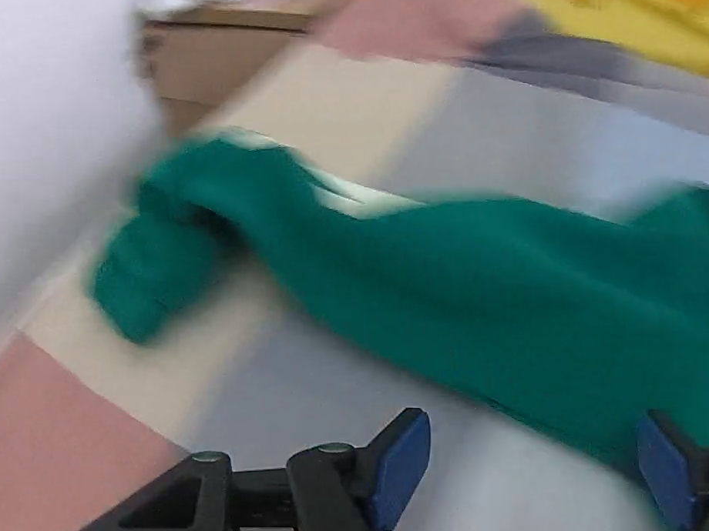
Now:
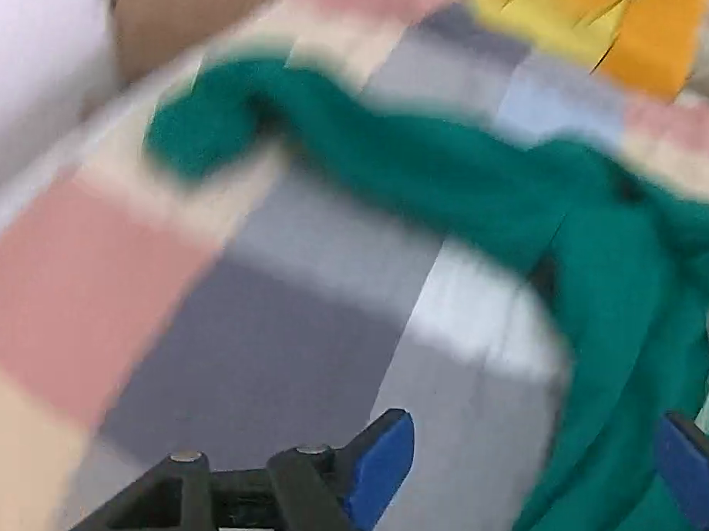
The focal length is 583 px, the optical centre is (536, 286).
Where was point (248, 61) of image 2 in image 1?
[193, 162]
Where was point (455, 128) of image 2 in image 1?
[487, 233]
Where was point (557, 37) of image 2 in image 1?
[657, 45]
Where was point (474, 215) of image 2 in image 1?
[524, 377]
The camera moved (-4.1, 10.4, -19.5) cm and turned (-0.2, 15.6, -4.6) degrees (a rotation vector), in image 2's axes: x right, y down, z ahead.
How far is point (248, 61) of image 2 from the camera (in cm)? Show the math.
Same point in image 1: (193, 162)
Lens distortion: too large to triangulate
Estimated depth ≈ 44.7 cm
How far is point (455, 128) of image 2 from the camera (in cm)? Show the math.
Same point in image 1: (487, 233)
Lens distortion: small
With the camera's turn undone = (487, 233) rotated by (0.2, -15.6, 4.6) degrees = (324, 217)
Parallax in x = 324 − 455 = -131 px
Pixels from centre = 324 − 536 = -212 px
Depth = (focal length × move right − pixels from centre × move ahead) / parallax = (583 × (-4.1) − (-212) × (-19.5)) / (-131) = (-2390.3 − 4134) / (-131) = -6524.3 / (-131) = 49.8 cm
